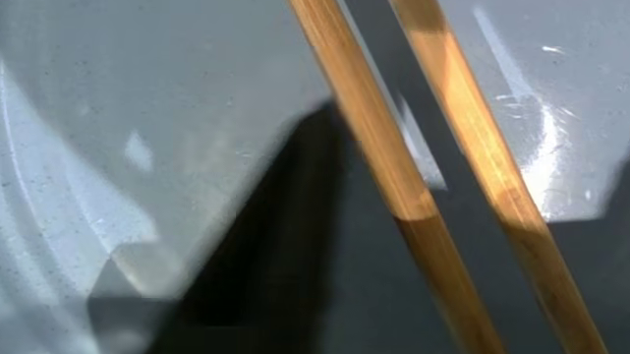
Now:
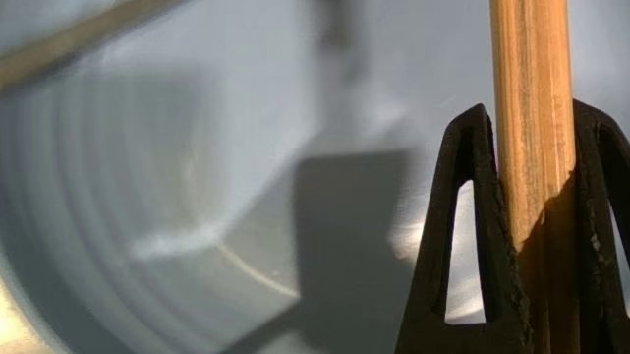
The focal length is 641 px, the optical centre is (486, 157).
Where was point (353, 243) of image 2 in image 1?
[367, 252]
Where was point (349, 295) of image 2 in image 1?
[361, 328]
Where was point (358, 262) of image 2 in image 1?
[374, 279]
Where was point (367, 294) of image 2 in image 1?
[387, 327]
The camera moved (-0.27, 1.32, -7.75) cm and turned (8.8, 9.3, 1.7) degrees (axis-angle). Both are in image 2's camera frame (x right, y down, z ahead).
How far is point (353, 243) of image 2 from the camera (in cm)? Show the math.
In image 1: (367, 252)
Lens distortion: small
With the camera's turn undone = (367, 252) rotated by (-8.8, -9.3, -1.7) degrees = (253, 368)
Shift in y = 368 − 243 = 125 px
Pixels from centre = 368 − 157 = 211 px
Depth = (focal length × move down − pixels from centre × move ahead) / shift = (641 × 1.32 − 211 × (-7.75)) / 125 = (846.12 − (-1635.25)) / 125 = 2481.37 / 125 = 19.9 cm
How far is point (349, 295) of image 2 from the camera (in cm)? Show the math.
In image 1: (361, 328)
Lens distortion: small
With the camera's turn undone = (361, 328) rotated by (-8.8, -9.3, -1.7) degrees = (245, 456)
Shift in y = 456 − 295 = 161 px
Pixels from centre = 456 − 157 = 299 px
Depth = (focal length × move down − pixels from centre × move ahead) / shift = (641 × 1.32 − 299 × (-7.75)) / 161 = (846.12 − (-2317.25)) / 161 = 3163.37 / 161 = 19.6 cm
